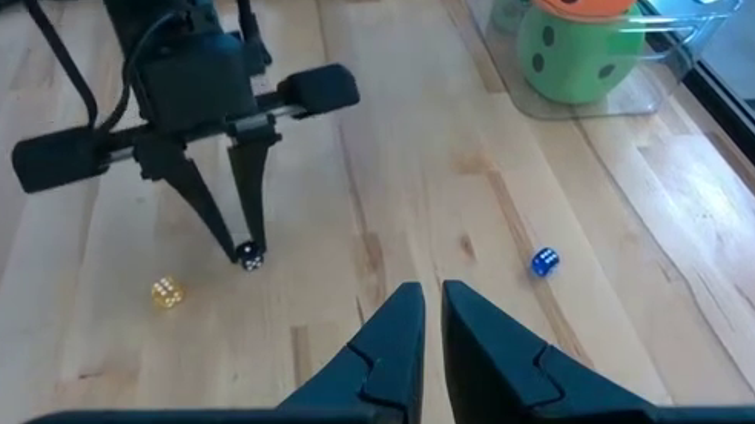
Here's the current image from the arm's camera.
After a 90-degree clockwise rotation of the image, is the small die at [545, 260] positioned below or above the tiny yellow die at [168, 289]? -> Below.
Which sideways nudge to the tiny yellow die at [168, 289] is the risky one with the green die at [576, 56] nearby, right or left from the camera's view? -> Right.
Would shifting the gripper to the left, as the camera sees it, shrink its sideways misalignment with the green die at [576, 56]? -> No.
